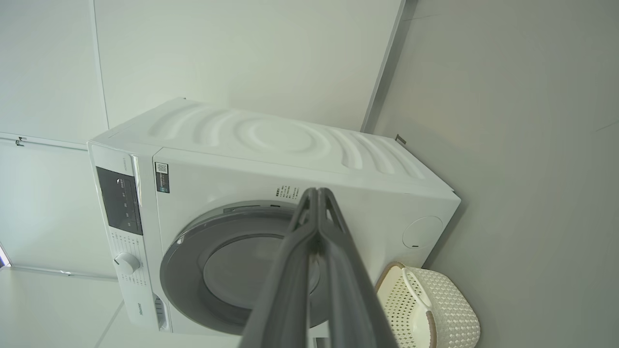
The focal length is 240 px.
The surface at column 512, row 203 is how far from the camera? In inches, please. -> 18.0in.
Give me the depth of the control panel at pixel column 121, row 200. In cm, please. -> 47.3cm.
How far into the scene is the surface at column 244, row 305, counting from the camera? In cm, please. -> 67.5cm.
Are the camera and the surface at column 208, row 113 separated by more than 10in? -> Yes.
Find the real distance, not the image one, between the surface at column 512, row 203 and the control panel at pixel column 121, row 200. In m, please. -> 0.782m.
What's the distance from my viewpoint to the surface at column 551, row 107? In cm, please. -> 41.2cm.
